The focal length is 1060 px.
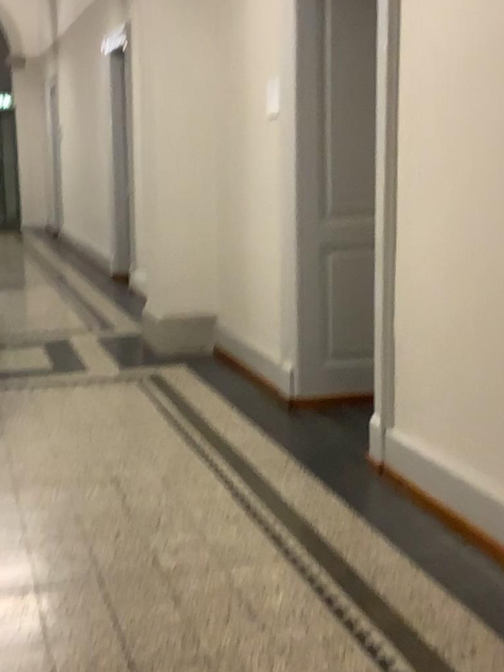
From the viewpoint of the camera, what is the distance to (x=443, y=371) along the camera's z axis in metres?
3.88

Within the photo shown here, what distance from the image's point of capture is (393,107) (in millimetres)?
3957

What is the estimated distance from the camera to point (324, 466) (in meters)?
4.43

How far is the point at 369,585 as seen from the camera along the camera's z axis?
326 cm

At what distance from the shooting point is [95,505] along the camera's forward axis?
156 inches

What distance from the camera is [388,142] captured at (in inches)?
157

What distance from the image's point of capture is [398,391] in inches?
164

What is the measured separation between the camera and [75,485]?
416cm

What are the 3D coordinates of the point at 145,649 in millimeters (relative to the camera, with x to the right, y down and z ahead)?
(-291, 854, 2898)

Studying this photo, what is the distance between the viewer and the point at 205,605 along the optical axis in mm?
3161
